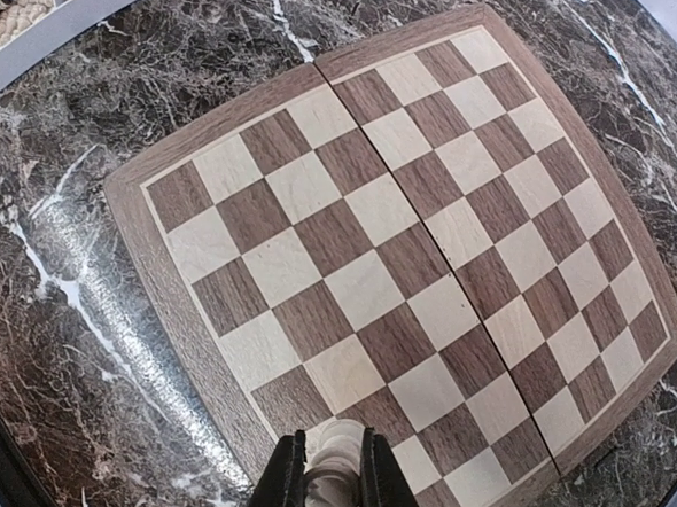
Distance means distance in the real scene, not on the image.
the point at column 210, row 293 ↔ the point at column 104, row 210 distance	10.0 cm
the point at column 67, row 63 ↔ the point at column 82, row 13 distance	4.3 cm
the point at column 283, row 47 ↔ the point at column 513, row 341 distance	23.4 cm
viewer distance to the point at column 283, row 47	24.3 cm
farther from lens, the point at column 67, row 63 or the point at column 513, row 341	the point at column 67, row 63
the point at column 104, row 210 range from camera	21.8 cm
